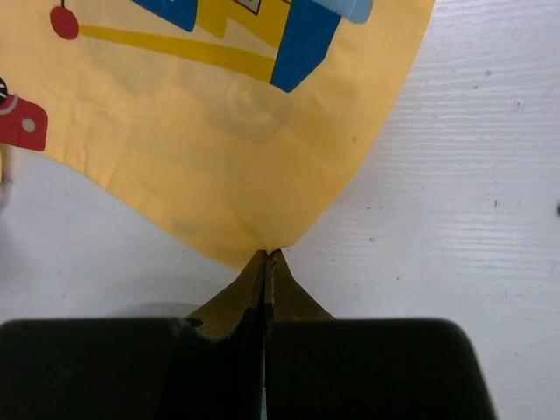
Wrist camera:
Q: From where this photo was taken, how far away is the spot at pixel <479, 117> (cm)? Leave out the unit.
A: 15.1
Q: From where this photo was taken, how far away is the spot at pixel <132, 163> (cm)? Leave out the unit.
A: 18.4
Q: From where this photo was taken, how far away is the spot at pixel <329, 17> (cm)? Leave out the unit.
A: 14.1
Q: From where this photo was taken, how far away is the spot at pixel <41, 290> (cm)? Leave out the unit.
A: 24.1
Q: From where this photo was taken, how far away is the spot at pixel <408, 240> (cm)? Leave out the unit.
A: 17.8
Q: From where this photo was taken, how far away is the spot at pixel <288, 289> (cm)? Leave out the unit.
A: 9.8
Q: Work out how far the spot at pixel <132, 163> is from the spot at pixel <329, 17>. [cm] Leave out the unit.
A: 12.1
